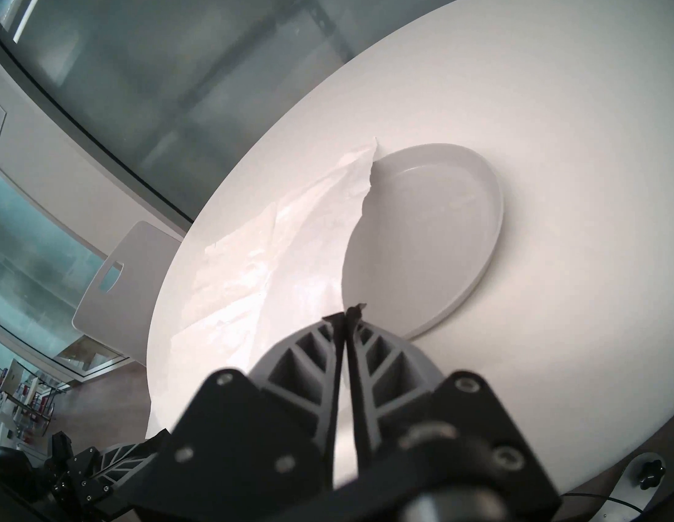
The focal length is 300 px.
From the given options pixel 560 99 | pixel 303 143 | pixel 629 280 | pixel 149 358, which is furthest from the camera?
pixel 303 143

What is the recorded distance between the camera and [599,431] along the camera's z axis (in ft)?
0.312

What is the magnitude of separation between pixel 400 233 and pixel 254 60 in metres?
0.885

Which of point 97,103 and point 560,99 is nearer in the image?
point 560,99

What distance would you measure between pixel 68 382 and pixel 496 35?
498.0 centimetres

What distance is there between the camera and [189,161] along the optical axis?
3.541 feet

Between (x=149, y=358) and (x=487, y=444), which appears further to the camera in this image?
(x=149, y=358)

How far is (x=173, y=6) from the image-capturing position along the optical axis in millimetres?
691

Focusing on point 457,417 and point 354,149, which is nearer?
point 457,417

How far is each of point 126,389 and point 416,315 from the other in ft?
9.380

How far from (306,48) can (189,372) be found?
0.891 m

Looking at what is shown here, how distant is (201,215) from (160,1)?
671mm

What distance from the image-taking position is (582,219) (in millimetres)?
147

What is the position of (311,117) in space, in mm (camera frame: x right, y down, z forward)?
(-53, -297, 594)

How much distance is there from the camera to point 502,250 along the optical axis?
0.170 metres

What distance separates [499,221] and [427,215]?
0.208 ft

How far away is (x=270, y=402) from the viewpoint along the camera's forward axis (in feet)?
0.234

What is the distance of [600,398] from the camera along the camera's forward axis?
0.102m

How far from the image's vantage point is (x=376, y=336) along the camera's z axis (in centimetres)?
10.6

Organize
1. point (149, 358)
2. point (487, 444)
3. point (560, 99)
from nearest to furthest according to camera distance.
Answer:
point (487, 444)
point (560, 99)
point (149, 358)

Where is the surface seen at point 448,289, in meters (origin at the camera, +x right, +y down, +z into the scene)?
(0.066, 0.017, 0.174)

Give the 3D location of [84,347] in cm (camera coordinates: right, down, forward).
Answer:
(-234.9, 83.4, 249.3)

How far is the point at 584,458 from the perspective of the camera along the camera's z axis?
0.094m
